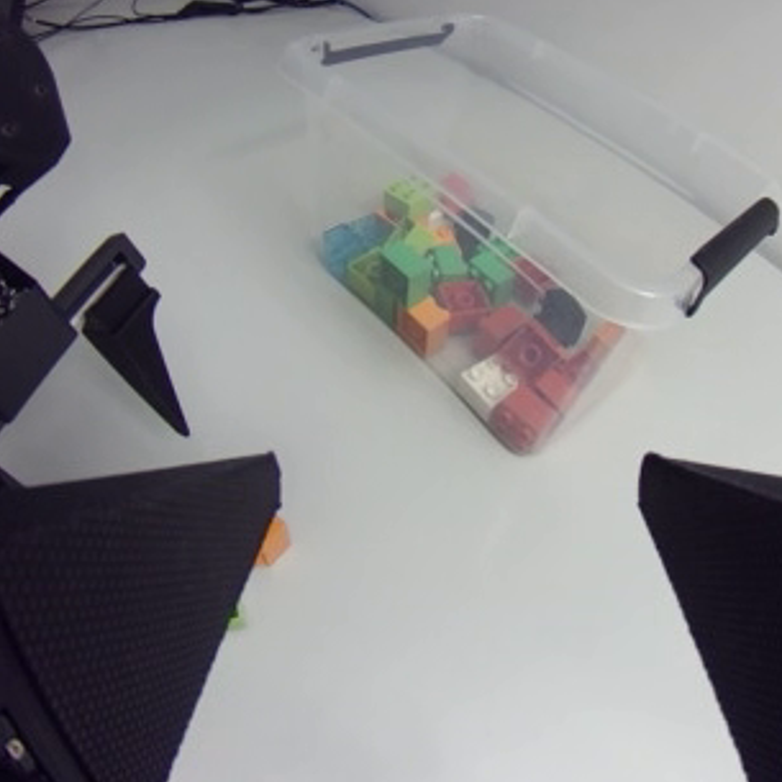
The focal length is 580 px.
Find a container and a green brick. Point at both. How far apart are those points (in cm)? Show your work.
Container: at (537, 221), depth ≈ 23.5 cm
Green brick: at (493, 273), depth ≈ 29.0 cm
Offset in the image plane ≈ 2.3 cm
Depth offset = 29.0 - 23.5 = 5.5 cm
Distance = √(offset in the image plane² + depth offset²) = √(2.3² + 5.5²) = 6.0 cm
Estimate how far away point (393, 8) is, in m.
0.84
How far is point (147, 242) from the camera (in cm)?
43.3
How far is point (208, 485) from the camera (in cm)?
7.5
